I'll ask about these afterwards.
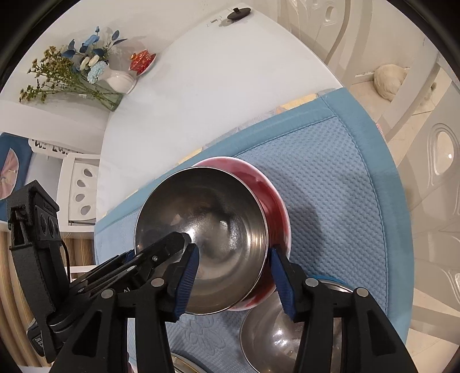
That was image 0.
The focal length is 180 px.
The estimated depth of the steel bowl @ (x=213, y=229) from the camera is 15.1 cm.
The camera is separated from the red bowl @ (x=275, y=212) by 12.0 cm.
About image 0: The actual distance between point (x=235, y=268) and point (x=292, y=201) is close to 8.1 cm.
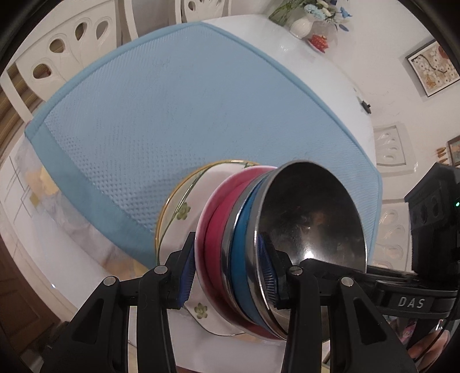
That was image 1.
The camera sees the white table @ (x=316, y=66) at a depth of 44.6 cm.
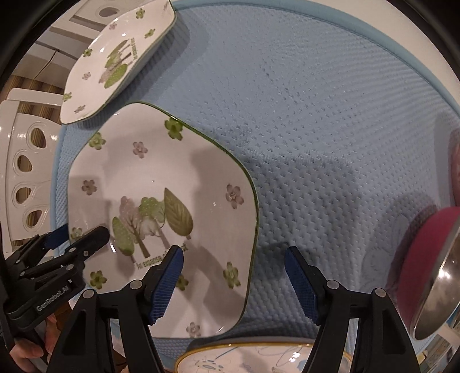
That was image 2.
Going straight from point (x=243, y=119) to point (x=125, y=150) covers 10.0 cm.
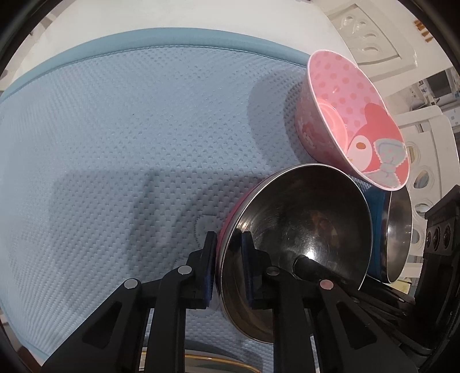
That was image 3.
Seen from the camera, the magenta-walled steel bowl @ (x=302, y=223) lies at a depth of 12.1 cm.
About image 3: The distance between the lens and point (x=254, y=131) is 13.1 cm.
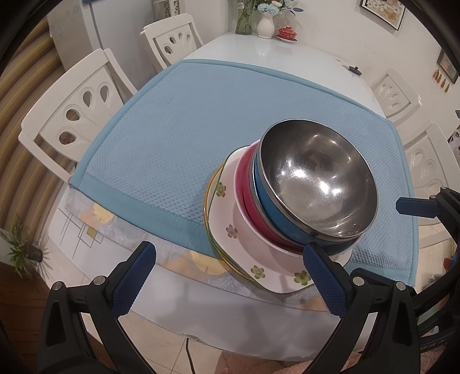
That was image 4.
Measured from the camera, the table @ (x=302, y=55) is 50.2 cm away.
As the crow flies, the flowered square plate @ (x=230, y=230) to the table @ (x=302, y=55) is 73.8 cm.
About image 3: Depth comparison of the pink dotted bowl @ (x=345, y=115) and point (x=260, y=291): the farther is the pink dotted bowl @ (x=345, y=115).
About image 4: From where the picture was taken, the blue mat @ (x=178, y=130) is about 27.4 cm away.
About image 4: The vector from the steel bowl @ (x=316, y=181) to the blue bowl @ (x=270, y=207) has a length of 6.0 cm.
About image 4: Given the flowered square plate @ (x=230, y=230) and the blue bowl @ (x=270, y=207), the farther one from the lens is the flowered square plate.
